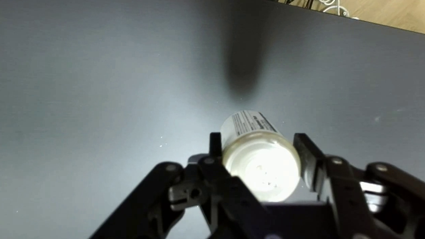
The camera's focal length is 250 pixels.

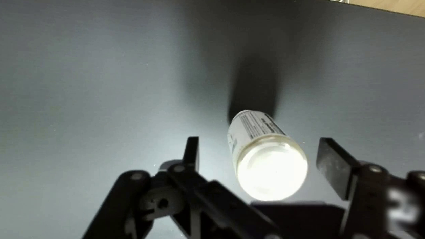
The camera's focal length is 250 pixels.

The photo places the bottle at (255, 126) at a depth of twenty-one centimetres.
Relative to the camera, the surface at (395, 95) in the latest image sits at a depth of twenty-seven centimetres.
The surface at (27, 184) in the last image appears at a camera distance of twenty-nine centimetres.
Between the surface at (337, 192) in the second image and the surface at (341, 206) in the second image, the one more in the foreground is the surface at (337, 192) in the second image.
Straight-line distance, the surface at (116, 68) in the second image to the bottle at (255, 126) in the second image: fifteen centimetres.
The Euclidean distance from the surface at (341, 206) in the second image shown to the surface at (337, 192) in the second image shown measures twenty centimetres.
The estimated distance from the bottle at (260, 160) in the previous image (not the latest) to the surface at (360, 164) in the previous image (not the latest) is twenty-nine centimetres.
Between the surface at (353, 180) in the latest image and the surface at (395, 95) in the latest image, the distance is twenty centimetres.
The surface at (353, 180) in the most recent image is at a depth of twelve centimetres.
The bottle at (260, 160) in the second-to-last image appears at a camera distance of fifteen centimetres.
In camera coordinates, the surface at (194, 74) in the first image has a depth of thirty-two centimetres.
